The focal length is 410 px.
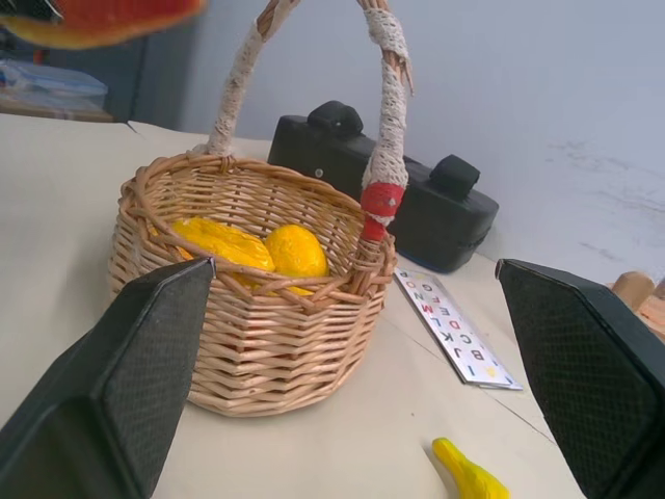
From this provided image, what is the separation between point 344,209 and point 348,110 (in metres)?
0.41

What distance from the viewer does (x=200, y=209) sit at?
0.35 meters

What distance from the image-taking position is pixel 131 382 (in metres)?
0.06

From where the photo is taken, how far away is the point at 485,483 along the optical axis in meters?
0.24

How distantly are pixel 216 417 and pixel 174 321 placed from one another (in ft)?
0.66

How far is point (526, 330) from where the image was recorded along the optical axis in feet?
0.29

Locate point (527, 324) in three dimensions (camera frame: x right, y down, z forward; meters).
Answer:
(0.043, 0.016, 0.087)

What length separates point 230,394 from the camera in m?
0.23

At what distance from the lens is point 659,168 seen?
626mm

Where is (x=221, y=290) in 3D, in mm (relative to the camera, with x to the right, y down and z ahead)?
(-53, 21, 207)

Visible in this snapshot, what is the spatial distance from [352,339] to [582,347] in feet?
0.63

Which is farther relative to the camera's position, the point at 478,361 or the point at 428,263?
the point at 428,263

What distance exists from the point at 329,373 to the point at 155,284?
0.20 metres

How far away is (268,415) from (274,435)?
18mm

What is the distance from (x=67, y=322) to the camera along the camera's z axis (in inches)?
10.50

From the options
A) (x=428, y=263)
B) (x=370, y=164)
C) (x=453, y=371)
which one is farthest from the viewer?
(x=428, y=263)

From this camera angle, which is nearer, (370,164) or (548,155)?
(370,164)

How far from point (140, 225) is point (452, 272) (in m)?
0.49

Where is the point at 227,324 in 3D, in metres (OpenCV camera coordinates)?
(-0.052, 0.040, 0.215)

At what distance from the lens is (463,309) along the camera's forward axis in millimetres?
512

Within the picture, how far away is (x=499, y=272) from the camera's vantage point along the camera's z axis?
10.1 cm

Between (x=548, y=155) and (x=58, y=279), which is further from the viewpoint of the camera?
(x=548, y=155)

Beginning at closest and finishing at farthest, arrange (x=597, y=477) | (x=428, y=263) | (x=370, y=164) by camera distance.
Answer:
1. (x=597, y=477)
2. (x=370, y=164)
3. (x=428, y=263)
